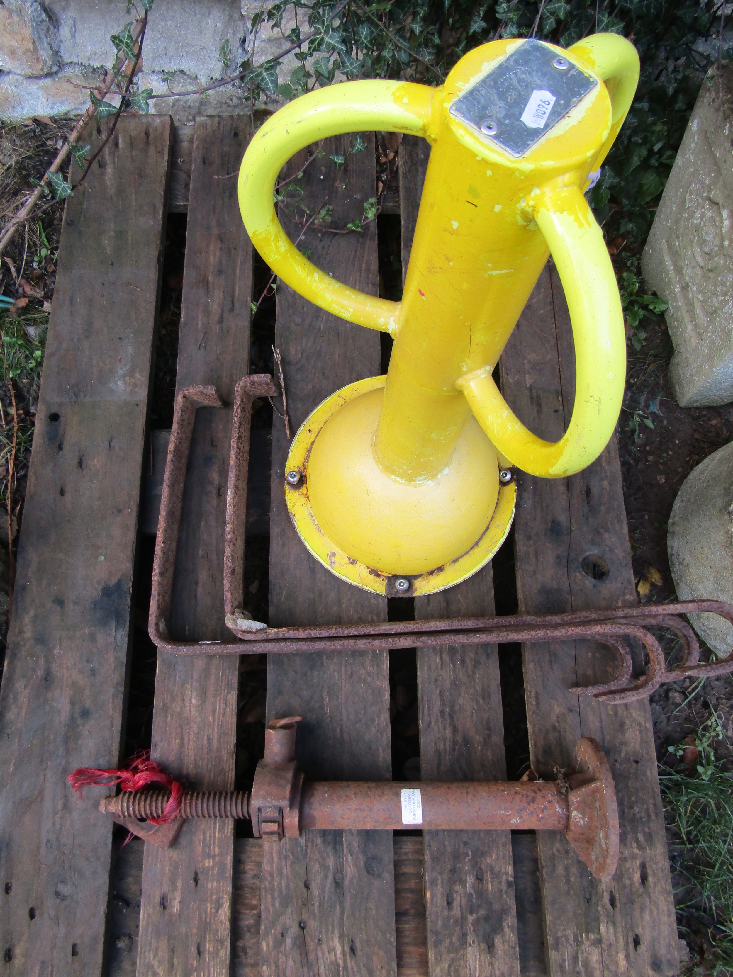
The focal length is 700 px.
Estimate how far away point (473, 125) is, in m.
0.443
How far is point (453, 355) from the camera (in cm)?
62.4
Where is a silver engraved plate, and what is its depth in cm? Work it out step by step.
Location: (522, 97)
Opposite edges: (467, 124), (577, 67)
Size in the image = √((577 − 467)² + (124 − 67)²) = 124 px
Actual size ≈ 7.9 cm
Depth = focal length × actual size / size in the image = 700 × 7.9 / 124 = 44.6 cm
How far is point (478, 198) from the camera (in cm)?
46.6
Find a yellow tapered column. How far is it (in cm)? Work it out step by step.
Location: (454, 305)
Opposite edges: (384, 590), (521, 43)
Size in the image = √((521 − 384)² + (590 − 43)²) = 564 px
Actual size ≈ 44.3 cm
Depth = focal length × actual size / size in the image = 700 × 44.3 / 564 = 55.0 cm
